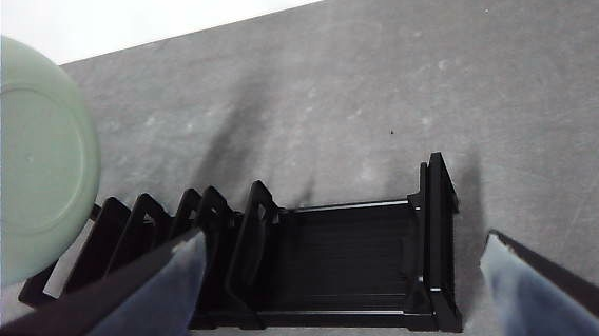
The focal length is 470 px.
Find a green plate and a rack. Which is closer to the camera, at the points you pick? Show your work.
Green plate: pixel (41, 161), depth ≈ 35.5 cm
Rack: pixel (316, 261), depth ≈ 44.7 cm
Compare the depths: 35.5 < 44.7
Closer: green plate
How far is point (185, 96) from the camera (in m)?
0.703
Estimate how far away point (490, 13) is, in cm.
58.4
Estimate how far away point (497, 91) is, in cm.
50.5
